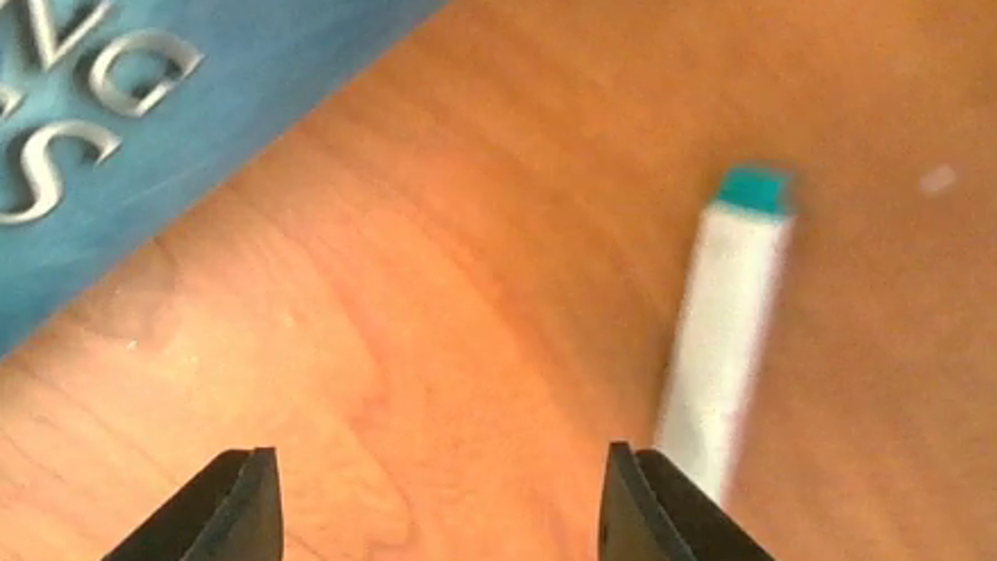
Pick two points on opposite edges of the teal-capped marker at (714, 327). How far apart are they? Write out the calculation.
Physical size: about 1.3 cm
Edges: (679, 319), (761, 339)
Size in pixels = sqrt((761 - 679)^2 + (339 - 319)^2) = 84 px
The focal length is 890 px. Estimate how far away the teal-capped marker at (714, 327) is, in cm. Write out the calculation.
Distance = focal length * physical size / size in pixels = 890 * 1.3 / 84 = 13.8 cm
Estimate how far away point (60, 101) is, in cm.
9.1
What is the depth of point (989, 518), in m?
0.16
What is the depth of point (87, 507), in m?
0.17
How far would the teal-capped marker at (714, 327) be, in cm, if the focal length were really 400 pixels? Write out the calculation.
Distance = focal length * physical size / size in pixels = 400 * 1.3 / 84 = 6.2 cm
